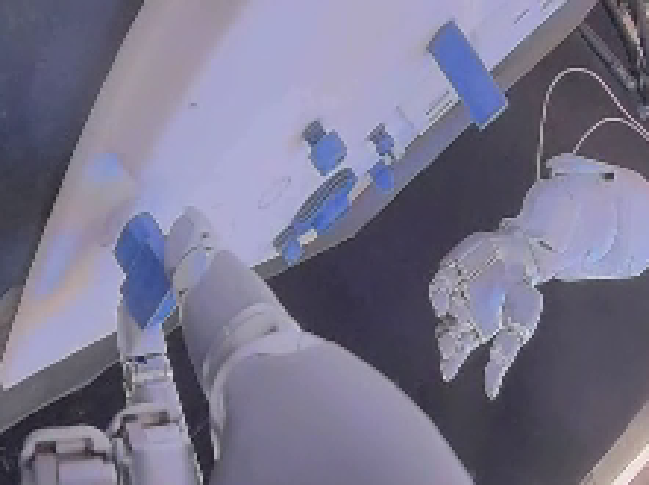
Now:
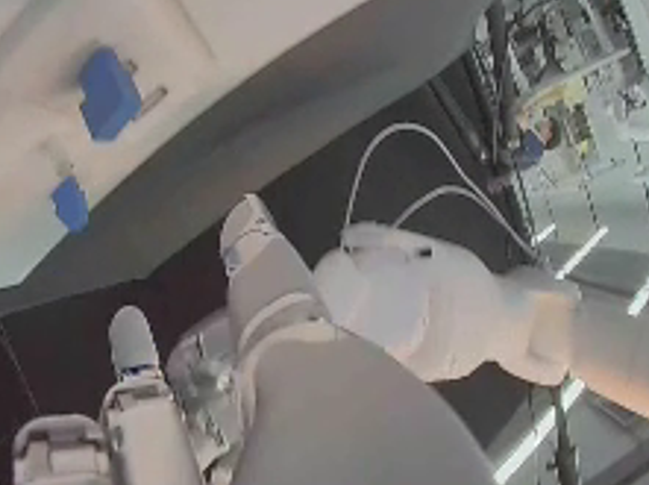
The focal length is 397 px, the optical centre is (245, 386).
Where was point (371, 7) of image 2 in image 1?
[549, 14]
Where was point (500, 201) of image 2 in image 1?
out of view
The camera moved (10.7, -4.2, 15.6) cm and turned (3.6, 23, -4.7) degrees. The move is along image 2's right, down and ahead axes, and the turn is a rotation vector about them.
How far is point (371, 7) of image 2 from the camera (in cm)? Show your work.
Match in image 1: (549, 14)
Lens distortion: too large to triangulate
Estimated depth ~ 22.7 cm
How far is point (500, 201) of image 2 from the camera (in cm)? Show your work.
Match in image 1: out of view, so can't triangulate
Estimated depth ~ 65.0 cm
